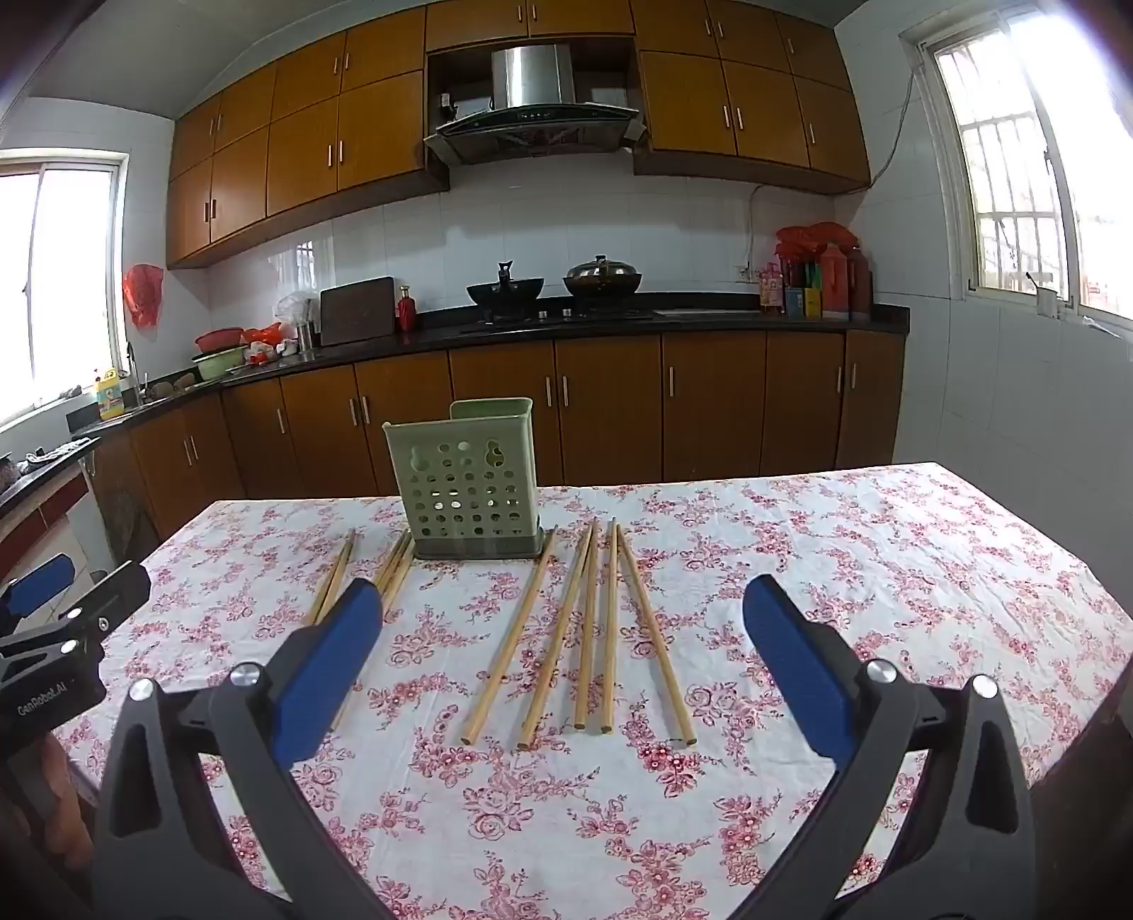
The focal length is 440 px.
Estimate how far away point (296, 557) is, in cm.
41.1
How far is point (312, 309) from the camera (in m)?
1.846
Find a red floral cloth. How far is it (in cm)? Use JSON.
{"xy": [631, 822], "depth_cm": 16.1}
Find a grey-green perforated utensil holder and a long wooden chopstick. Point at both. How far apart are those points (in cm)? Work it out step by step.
Grey-green perforated utensil holder: pixel (466, 470), depth ≈ 37.3 cm
Long wooden chopstick: pixel (631, 563), depth ≈ 37.8 cm
Offset across the image ≈ 16.7 cm
Depth offset = 37.8 − 37.3 = 0.5 cm
Distance = √(offset across the image² + depth offset²) = √(16.7² + 0.5²) = 16.7 cm
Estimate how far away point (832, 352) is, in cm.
143.9
